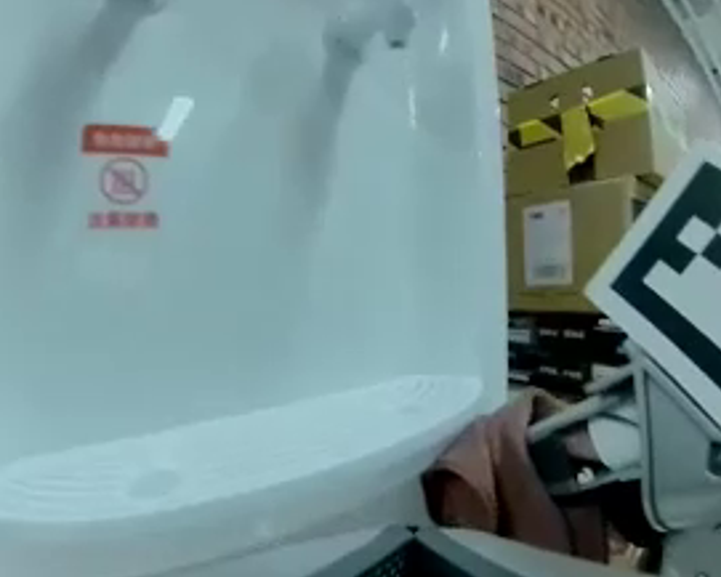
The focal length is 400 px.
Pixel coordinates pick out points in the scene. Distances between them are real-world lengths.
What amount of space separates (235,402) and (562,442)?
13.9cm

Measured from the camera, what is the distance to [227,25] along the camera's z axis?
0.565 feet

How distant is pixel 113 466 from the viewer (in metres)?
0.123

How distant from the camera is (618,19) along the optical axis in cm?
143.1

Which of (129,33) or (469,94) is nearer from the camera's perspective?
(129,33)

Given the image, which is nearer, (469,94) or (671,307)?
(671,307)

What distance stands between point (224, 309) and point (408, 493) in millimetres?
122

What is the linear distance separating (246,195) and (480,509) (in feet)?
0.562

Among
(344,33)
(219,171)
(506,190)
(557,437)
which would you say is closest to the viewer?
(557,437)

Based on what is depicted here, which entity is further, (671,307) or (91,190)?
(91,190)

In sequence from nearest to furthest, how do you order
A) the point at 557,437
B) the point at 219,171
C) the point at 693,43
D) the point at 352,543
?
the point at 352,543
the point at 557,437
the point at 219,171
the point at 693,43

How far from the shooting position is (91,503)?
0.098 meters

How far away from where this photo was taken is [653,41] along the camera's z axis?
5.690 feet

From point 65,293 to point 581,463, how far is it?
8.19 inches

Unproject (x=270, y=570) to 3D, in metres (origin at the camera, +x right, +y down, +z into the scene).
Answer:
(-0.021, 0.061, 0.075)

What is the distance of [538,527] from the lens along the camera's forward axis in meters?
0.141

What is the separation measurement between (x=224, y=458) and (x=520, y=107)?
32.79 inches

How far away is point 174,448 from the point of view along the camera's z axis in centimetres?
14.1

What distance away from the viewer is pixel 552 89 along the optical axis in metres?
0.683

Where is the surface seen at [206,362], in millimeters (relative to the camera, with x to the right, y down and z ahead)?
(-65, 30, 163)

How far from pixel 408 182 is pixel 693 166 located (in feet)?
0.496

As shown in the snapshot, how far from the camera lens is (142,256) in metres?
0.152

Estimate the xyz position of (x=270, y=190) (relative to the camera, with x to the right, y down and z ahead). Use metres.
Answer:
(-0.042, -0.046, 0.184)
